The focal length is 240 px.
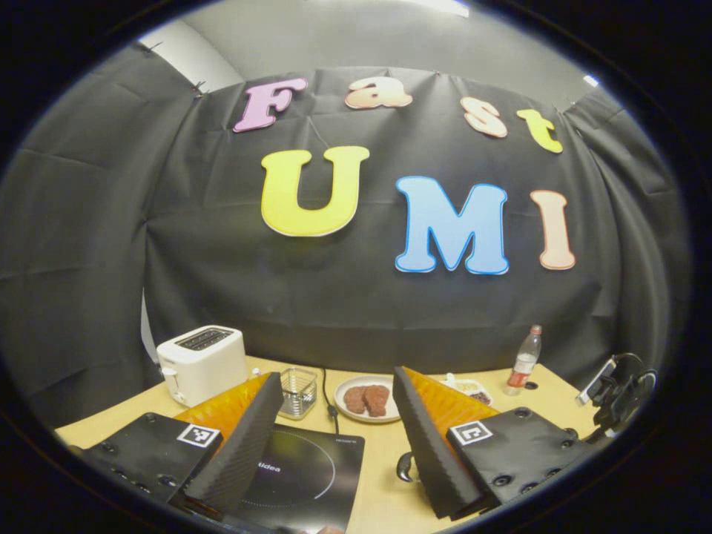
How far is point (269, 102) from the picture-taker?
0.73 meters

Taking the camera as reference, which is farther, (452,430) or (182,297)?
(182,297)

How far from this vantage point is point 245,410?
0.09m

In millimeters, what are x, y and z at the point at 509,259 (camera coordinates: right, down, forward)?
(484, -27, 631)

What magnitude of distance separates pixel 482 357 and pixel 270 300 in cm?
69.7

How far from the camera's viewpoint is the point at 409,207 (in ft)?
2.16

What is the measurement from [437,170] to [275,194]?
1.698 ft

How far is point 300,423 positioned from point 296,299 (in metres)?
0.39

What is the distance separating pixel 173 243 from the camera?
2.210ft

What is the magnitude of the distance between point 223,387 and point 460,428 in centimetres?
56.7

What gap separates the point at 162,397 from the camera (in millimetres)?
343

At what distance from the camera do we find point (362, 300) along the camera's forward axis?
65.4 centimetres

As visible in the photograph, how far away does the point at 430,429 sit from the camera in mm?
73

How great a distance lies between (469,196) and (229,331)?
817 millimetres

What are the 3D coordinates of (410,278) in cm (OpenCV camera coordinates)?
(15.2, 3.6, 64.8)

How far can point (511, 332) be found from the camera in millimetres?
623

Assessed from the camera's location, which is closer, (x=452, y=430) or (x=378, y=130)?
(x=452, y=430)

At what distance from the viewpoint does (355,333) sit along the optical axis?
65.6 cm

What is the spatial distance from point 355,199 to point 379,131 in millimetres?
315

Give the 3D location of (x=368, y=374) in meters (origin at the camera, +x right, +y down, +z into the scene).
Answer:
(0.044, 0.370, 0.657)
